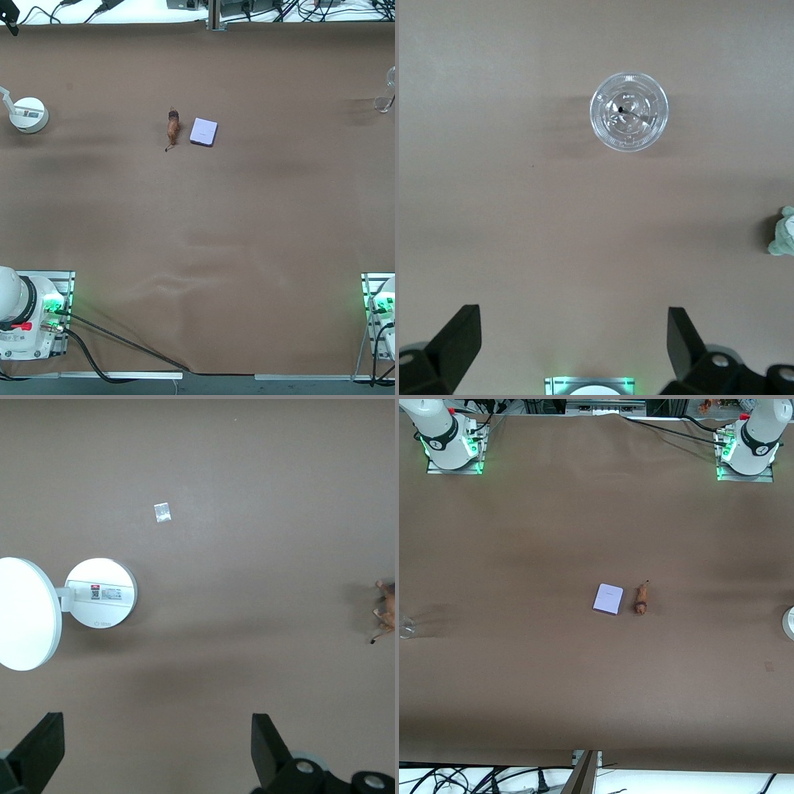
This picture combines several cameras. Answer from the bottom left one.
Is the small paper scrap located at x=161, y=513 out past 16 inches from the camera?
yes
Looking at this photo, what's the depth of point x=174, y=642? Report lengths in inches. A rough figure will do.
About 22 inches.
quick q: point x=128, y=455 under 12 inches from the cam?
no
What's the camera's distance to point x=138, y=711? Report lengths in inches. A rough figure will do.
Maybe 23 inches.
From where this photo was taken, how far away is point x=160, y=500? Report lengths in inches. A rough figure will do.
About 21 inches.
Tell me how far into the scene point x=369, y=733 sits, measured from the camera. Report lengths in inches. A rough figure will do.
The camera is 24 inches from point x=369, y=733.
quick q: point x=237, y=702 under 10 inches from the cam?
no
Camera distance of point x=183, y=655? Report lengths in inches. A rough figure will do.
Point x=183, y=655 sits about 22 inches away.
